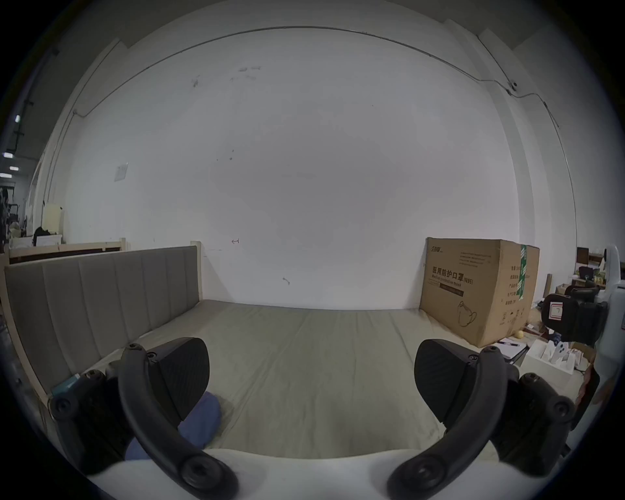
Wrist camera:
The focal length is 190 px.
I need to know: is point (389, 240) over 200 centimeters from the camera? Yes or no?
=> No
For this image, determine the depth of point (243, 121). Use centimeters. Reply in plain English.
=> Approximately 104.8 centimeters.
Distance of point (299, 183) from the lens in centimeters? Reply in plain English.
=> It's roughly 109.0 centimeters from the lens.
